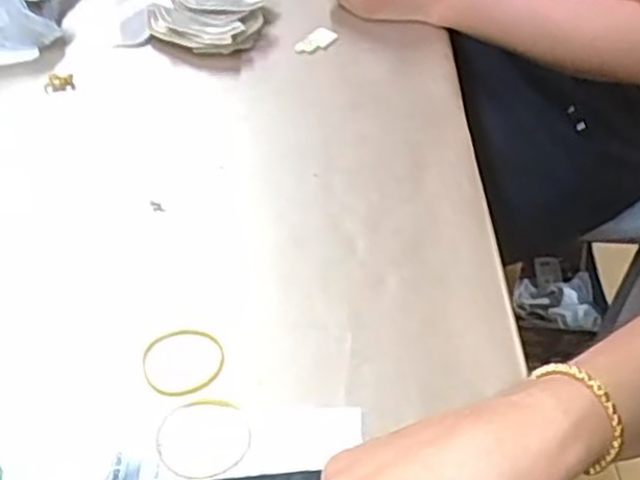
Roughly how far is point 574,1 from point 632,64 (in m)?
0.070

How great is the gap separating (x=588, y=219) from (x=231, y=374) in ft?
1.586

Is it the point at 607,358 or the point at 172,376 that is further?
the point at 172,376

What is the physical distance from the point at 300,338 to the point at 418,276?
0.294ft

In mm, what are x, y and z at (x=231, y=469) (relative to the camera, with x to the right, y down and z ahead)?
(-44, 115, 389)

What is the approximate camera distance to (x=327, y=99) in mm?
602

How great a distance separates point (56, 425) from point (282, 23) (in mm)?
398

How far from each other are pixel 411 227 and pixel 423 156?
70 millimetres

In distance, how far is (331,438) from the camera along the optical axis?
40.3 centimetres

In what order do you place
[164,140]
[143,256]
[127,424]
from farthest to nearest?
[164,140], [143,256], [127,424]

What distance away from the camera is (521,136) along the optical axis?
0.708 m

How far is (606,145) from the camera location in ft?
2.381

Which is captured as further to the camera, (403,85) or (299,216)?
(403,85)

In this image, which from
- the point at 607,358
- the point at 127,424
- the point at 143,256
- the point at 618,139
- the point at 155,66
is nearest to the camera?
the point at 607,358

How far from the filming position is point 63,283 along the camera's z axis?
1.549 ft

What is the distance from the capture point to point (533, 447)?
0.281m

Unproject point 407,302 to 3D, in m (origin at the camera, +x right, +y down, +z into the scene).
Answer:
(0.053, 0.038, 0.467)

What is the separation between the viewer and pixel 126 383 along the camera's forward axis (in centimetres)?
41.7

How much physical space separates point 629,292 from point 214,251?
0.625 meters

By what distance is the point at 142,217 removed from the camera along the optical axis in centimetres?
50.6

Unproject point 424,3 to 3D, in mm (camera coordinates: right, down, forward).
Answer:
(91, -204, 657)

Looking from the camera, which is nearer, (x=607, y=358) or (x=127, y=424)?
(x=607, y=358)

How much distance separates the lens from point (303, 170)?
1.778ft
